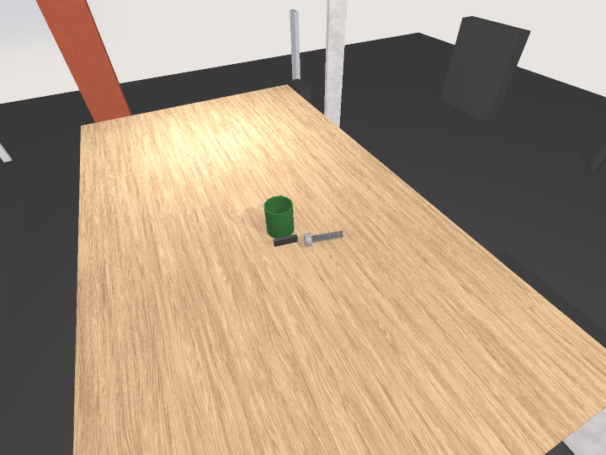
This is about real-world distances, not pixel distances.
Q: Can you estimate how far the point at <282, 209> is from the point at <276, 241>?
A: 10.8 cm
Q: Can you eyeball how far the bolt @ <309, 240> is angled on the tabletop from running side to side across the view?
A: 12°
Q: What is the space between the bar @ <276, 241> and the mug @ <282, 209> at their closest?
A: 1.4 cm
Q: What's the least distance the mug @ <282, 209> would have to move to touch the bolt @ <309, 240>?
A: 4.3 cm
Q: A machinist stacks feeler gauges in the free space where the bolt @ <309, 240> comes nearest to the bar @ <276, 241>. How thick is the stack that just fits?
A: 1.7 cm
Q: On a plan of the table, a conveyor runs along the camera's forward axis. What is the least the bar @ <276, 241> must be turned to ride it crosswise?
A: 16°
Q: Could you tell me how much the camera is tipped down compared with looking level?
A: 44°
